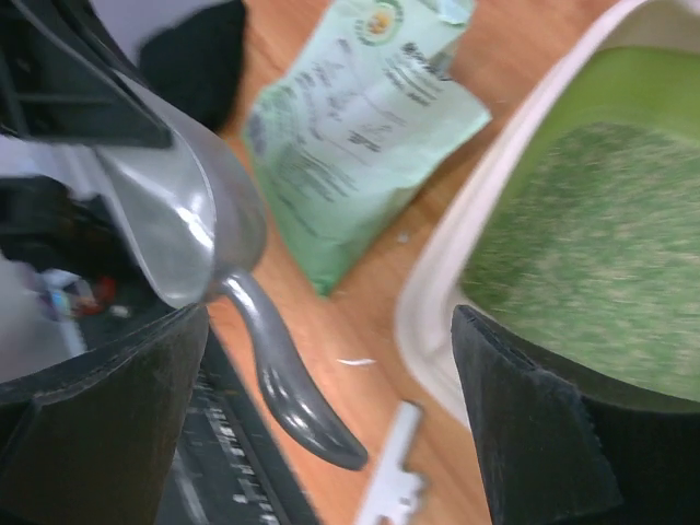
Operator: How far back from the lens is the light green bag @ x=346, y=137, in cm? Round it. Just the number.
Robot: 38
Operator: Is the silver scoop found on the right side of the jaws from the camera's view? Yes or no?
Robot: no
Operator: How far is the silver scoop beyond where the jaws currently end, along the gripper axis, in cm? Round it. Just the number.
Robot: 8
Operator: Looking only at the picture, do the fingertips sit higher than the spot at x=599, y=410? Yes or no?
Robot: yes
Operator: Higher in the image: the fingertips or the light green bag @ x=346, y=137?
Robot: the light green bag @ x=346, y=137
